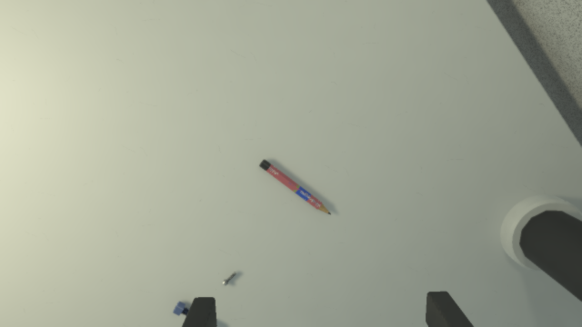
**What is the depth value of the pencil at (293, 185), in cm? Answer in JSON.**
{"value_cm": 43.4}

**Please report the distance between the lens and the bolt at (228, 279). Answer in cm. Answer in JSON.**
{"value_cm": 46.6}

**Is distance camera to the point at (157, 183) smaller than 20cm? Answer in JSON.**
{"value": false}

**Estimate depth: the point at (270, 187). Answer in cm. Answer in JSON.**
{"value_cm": 44.4}

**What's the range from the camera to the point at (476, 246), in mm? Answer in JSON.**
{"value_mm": 462}

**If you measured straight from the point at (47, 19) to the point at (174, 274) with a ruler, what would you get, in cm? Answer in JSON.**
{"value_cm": 31.6}

